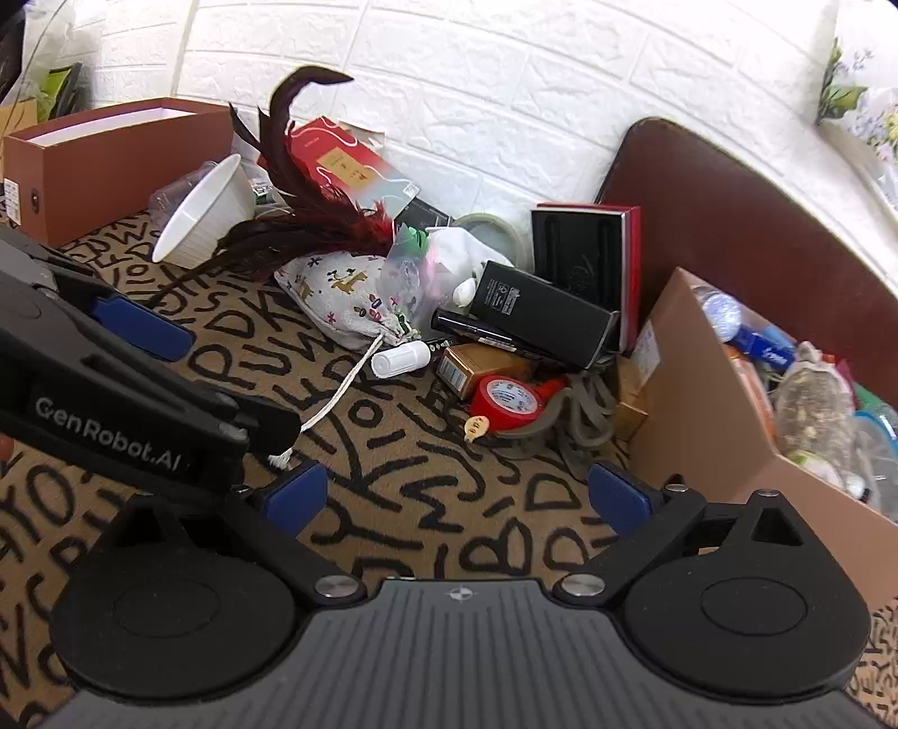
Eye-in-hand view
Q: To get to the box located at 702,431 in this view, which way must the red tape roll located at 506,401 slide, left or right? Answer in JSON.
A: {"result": "right"}
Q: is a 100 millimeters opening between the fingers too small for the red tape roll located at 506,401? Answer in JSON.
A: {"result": false}
